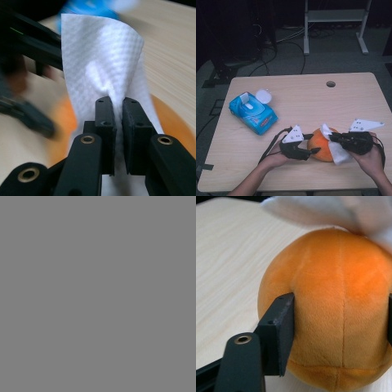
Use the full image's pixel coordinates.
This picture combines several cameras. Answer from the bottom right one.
### From where this photo was taken, how far away is pixel (219, 214)? Use millimeters. Digits only.
458

### What depth does the camera see the plush ball at (339, 277) at? Use millimeters. Digits only.
84

### Report the depth value at pixel (208, 283). Use millimeters. Digits only.
268

